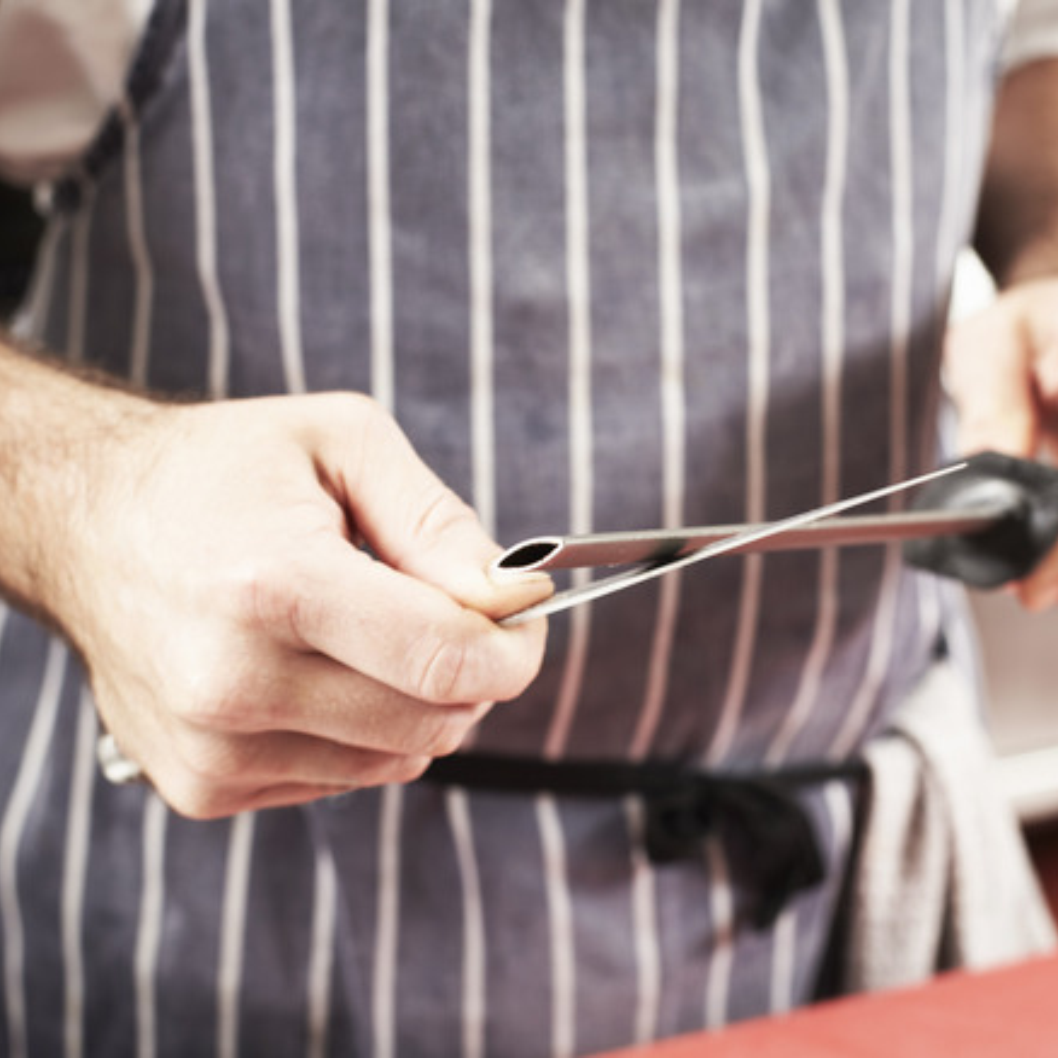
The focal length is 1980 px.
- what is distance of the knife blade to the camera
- 568mm.
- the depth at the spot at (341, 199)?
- Maybe 731mm.
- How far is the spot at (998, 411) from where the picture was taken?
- Roughly 759mm.
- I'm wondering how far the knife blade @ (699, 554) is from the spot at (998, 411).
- I'd say 229mm.
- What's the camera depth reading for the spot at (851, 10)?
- Approximately 780mm.
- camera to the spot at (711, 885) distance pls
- I'd estimate 838mm.
